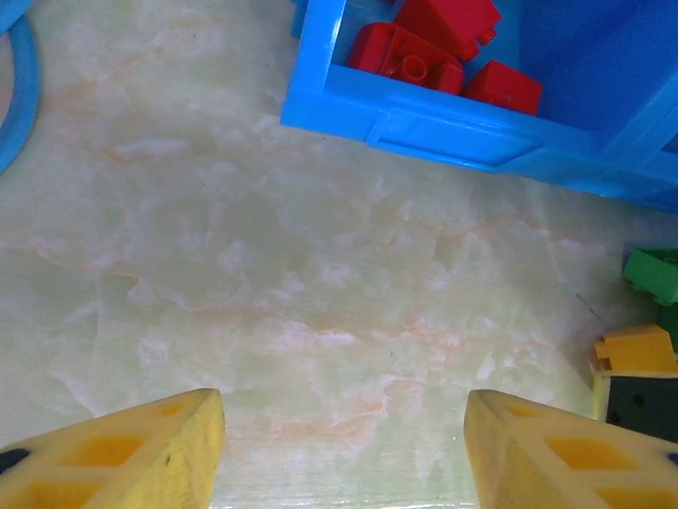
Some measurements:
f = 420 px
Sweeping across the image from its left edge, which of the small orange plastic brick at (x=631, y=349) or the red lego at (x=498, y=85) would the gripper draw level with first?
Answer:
the red lego
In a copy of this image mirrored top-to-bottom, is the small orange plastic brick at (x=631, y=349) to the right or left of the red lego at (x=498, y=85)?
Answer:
right
